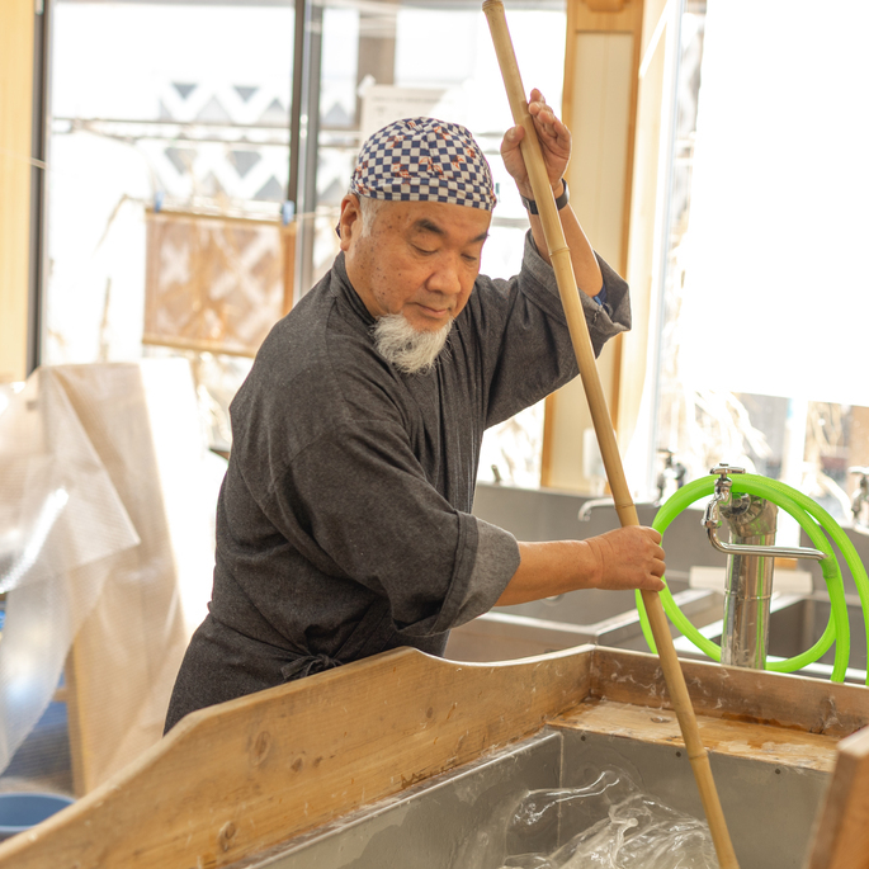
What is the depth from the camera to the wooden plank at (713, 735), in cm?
169.3
